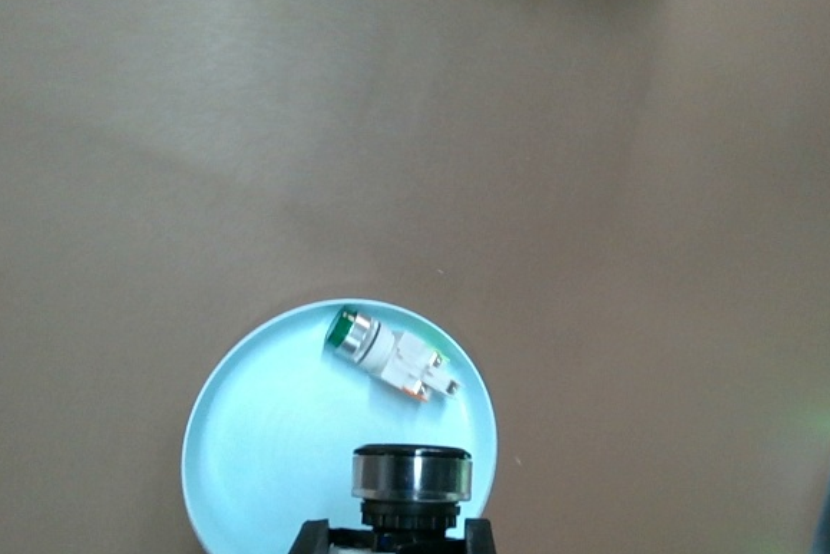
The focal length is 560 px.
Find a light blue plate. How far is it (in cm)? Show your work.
Location: (285, 409)
Endpoints: (182, 462), (489, 396)
Span in the image = √((489 - 182)² + (462 - 396)²) = 314 px
Actual span ≈ 18.0 cm
Depth = focal length · actual span / span in the image = 560 · 18.0 / 314 = 32.1 cm
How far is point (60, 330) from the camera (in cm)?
28.6
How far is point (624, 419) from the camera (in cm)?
40.6
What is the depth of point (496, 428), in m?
0.373
